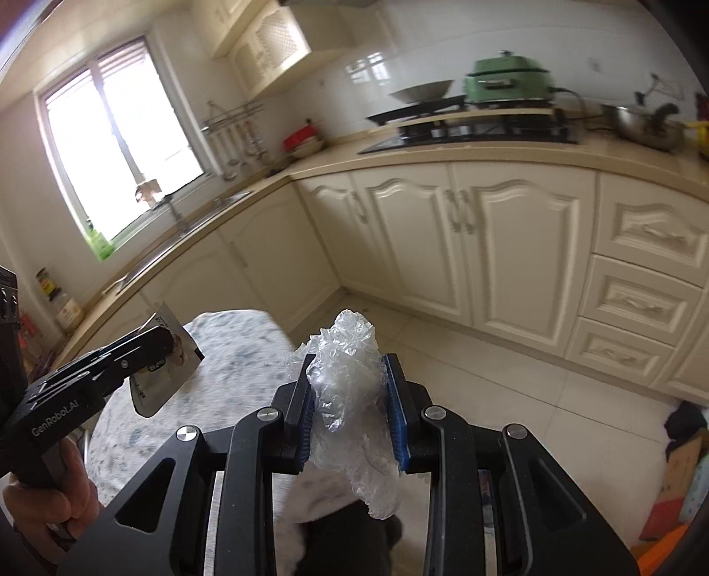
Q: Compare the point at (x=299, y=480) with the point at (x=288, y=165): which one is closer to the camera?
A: point at (x=299, y=480)
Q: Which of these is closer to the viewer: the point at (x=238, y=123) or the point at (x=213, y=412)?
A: point at (x=213, y=412)
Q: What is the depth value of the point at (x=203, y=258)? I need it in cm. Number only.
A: 102.1
